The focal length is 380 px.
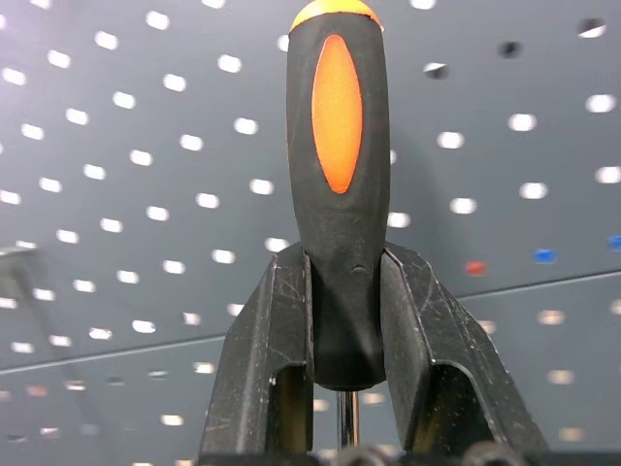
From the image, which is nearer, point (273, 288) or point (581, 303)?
point (273, 288)

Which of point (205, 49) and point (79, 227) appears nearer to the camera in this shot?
point (205, 49)

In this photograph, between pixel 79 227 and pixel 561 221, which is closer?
pixel 561 221

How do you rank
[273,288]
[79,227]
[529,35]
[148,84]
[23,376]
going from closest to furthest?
[273,288] → [529,35] → [148,84] → [79,227] → [23,376]

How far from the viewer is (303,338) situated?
0.064 m

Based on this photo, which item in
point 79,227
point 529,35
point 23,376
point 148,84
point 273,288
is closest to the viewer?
point 273,288

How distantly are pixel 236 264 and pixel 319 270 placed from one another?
0.288 ft

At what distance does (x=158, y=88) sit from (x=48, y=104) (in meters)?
0.055

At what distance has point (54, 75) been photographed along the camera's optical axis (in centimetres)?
16.5

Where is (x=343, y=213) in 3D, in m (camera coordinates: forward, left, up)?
(0.082, -0.007, 0.004)

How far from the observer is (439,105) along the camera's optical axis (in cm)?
13.9

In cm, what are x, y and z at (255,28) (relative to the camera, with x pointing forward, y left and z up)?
(14.5, 2.0, 7.8)

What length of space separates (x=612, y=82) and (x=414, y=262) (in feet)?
0.360

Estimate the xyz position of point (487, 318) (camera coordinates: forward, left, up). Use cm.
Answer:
(14.8, -7.0, -3.3)

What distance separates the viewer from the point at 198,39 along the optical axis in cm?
15.0

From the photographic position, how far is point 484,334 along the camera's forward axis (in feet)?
0.215

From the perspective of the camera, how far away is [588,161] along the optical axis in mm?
133

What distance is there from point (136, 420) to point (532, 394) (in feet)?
0.604

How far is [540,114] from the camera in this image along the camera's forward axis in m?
0.133

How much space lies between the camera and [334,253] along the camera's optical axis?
8.3 centimetres

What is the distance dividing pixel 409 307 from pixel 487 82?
10.4 centimetres

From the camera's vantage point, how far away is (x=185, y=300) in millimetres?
174

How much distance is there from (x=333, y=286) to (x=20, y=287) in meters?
0.187
